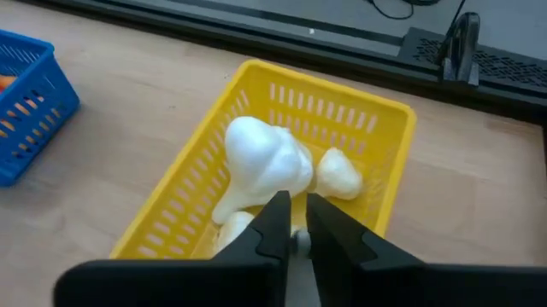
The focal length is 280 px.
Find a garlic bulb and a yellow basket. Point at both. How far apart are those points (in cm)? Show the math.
Garlic bulb: at (338, 176), depth: about 17.0 cm
Yellow basket: at (337, 116), depth: about 18.3 cm
Difference across the image: about 3.8 cm
Depth difference = 18.3 - 17.0 = 1.3 cm
Total distance = sqrt(difference across the image^2 + depth difference^2) = sqrt(3.8^2 + 1.3^2) = 4.0 cm
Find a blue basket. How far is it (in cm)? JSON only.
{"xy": [38, 101], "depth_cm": 20.8}
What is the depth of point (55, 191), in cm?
21.1
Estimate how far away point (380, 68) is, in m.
0.230
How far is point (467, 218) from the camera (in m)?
0.184
